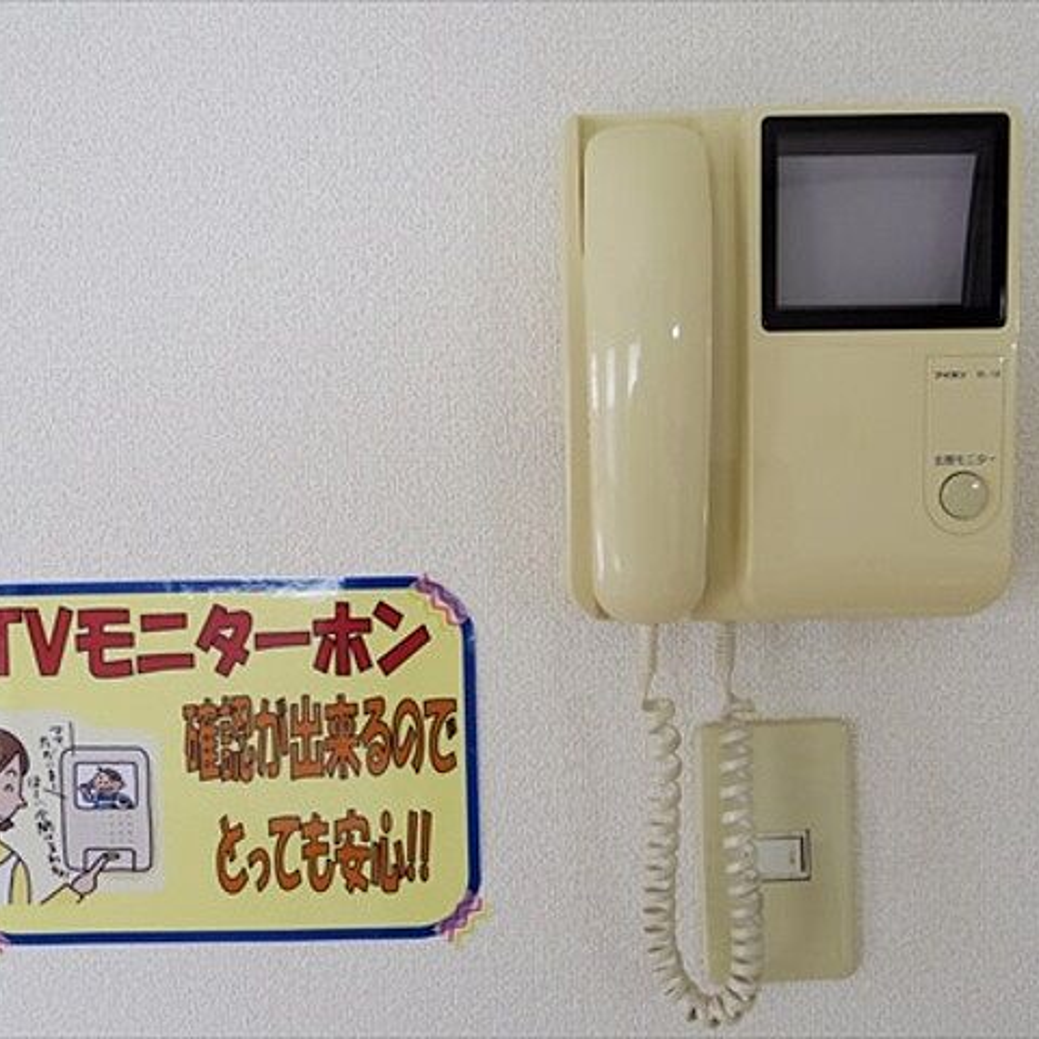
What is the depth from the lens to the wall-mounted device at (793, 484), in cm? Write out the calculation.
Edges: (736, 108), (736, 1021)
Actual size across the line of sight: about 38.9 cm
Size in the image = 1021 - 108 = 913 px
Focal length: about 1160 px
Depth = focal length * actual size / size in the image = 1160 * 38.9 / 913 = 49.4 cm
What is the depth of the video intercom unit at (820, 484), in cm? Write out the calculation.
Edges: (737, 111), (737, 1018)
Actual size across the line of sight: about 38.7 cm
Size in the image = 1018 - 111 = 907 px
Depth = focal length * actual size / size in the image = 1160 * 38.7 / 907 = 49.5 cm
